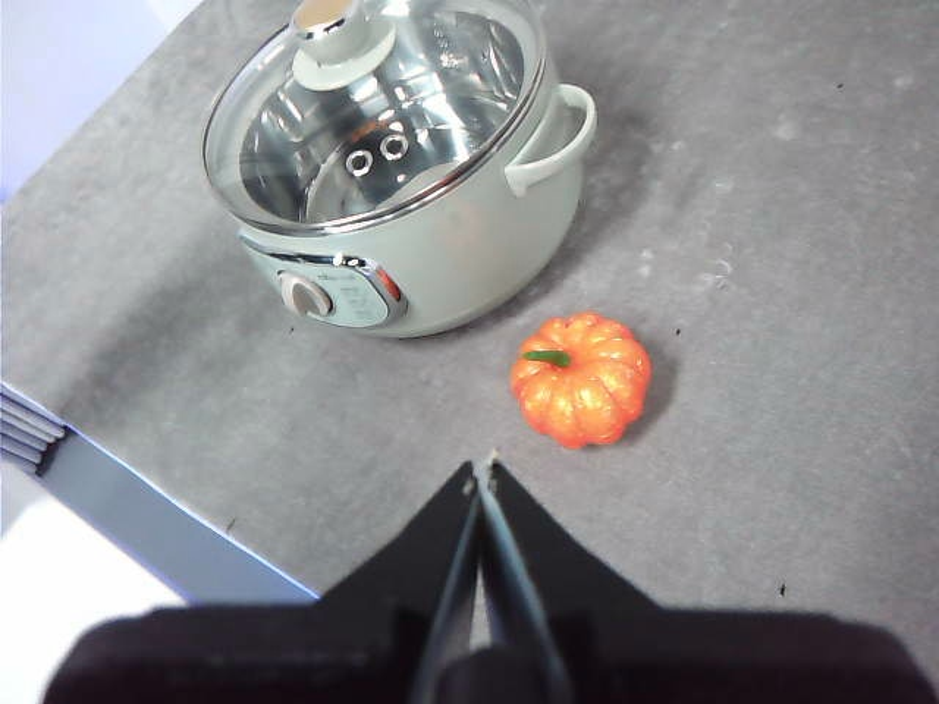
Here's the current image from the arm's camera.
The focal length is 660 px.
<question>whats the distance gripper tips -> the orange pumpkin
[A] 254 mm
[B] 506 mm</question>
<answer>A</answer>
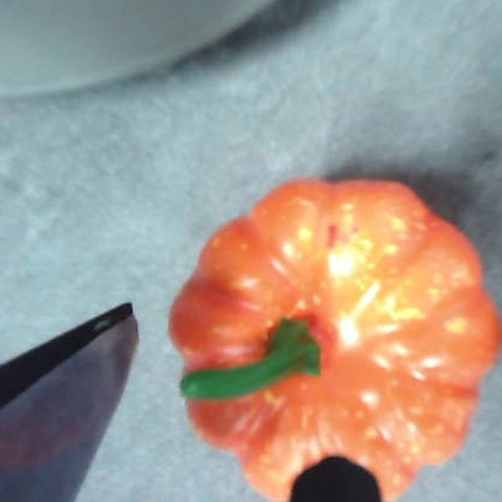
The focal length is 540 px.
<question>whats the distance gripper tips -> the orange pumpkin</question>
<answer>12 mm</answer>
